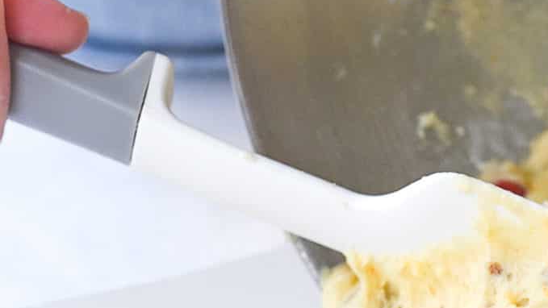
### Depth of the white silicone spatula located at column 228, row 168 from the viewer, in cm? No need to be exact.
Maybe 62cm.

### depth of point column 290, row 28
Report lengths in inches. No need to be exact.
Roughly 27in from the viewpoint.

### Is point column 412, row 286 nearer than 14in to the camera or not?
No.

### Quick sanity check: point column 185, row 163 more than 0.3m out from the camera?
Yes.

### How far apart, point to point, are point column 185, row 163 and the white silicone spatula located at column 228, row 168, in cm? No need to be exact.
Close to 1cm.

